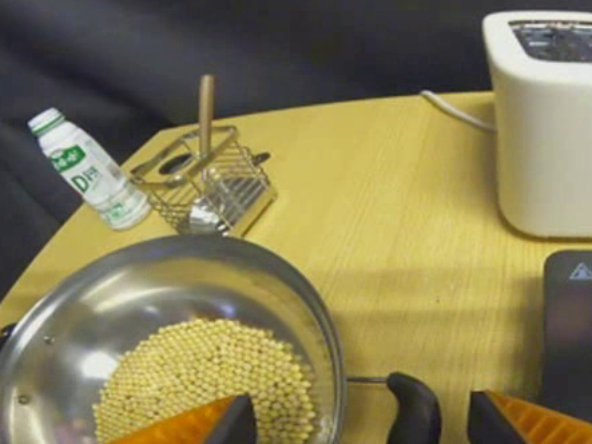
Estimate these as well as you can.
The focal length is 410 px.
**Tell me the distance from the viewpoint to the spot at (x=142, y=420). Answer in centimetres.**
About 25.3 cm.

**How far away does the spot at (x=440, y=261) sit from the point where this was shot (centimetres)?**
About 30.3 cm.

**Under 37 cm from the camera, the spot at (x=588, y=308)?**
Yes.

**Of the steel pot located at (x=100, y=316) and the spot at (x=309, y=408), which is a longer way from the camera?**
The steel pot located at (x=100, y=316).

**Tell me whether the spot at (x=167, y=379) is closer to the camera than the spot at (x=47, y=260).**
Yes.

**Quick check: how far is the spot at (x=167, y=379) from the spot at (x=142, y=420) (centimetres)?**
About 4.4 cm.

**I want to know how far the spot at (x=476, y=232) is from the camera. Answer in centimetres.**
About 31.1 cm.

**If I drew a straight line from the spot at (x=588, y=308) to the steel pot located at (x=100, y=316), how long would it be (centimetres)?**
About 35.9 cm.

